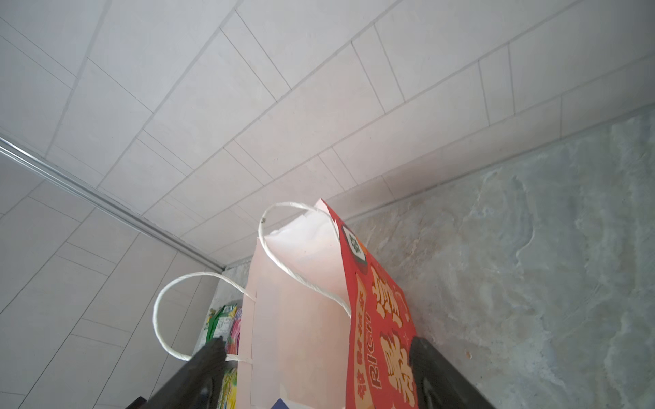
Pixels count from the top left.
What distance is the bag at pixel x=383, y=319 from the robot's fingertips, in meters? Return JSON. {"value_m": 0.190}
